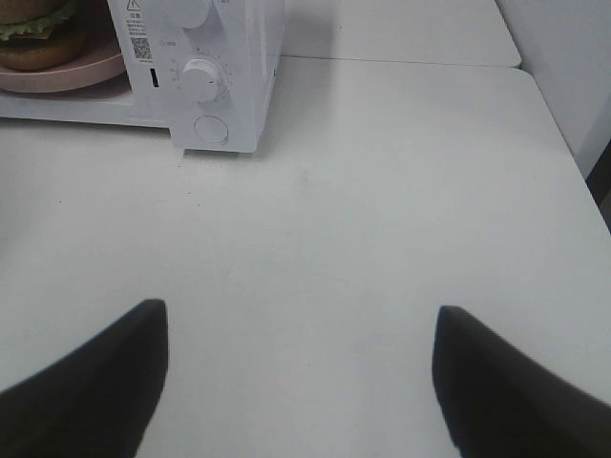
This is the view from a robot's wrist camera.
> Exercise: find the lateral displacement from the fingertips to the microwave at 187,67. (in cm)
10.0 centimeters to the left, approximately.
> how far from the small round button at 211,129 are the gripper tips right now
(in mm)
404 millimeters away.
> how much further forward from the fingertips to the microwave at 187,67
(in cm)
Looks like 35.4 centimeters.
